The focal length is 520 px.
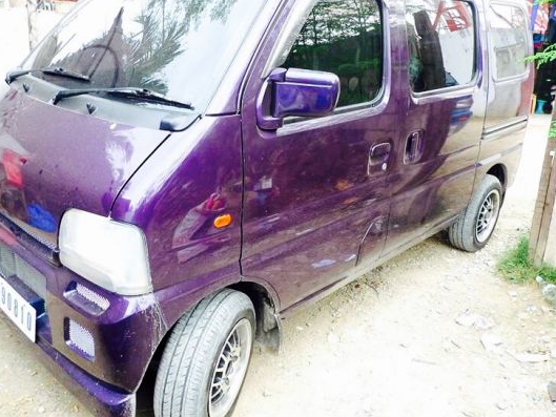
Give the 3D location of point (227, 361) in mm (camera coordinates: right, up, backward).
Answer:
(-227, -692, -2389)

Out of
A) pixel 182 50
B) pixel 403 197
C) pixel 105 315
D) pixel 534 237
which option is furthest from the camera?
pixel 534 237

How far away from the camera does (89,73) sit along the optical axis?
2397 millimetres

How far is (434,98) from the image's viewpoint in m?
3.13

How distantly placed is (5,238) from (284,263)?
123 cm

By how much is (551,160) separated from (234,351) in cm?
276

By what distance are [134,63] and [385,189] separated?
59.0 inches

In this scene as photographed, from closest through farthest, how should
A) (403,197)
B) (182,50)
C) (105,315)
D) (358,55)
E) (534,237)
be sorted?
(105,315) < (182,50) < (358,55) < (403,197) < (534,237)

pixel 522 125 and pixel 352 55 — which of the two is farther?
pixel 522 125

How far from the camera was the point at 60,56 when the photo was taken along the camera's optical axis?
264 cm

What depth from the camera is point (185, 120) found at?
6.37ft

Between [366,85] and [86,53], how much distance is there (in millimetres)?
1392

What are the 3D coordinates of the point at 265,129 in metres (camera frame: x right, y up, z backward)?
(-0.05, 0.33, -2.15)

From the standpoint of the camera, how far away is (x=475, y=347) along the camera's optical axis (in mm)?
3233

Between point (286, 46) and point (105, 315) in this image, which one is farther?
point (286, 46)

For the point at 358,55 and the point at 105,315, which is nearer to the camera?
the point at 105,315

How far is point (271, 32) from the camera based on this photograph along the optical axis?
2.17 metres

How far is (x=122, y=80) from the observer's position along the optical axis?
2.25m

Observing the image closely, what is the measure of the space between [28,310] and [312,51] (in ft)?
5.49

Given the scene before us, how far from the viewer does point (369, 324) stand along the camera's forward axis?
338 centimetres

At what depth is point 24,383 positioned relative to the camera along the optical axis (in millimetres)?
2692

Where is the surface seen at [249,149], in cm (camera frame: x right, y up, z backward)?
(-11, 24, -210)

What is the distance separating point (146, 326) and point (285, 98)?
1.02m
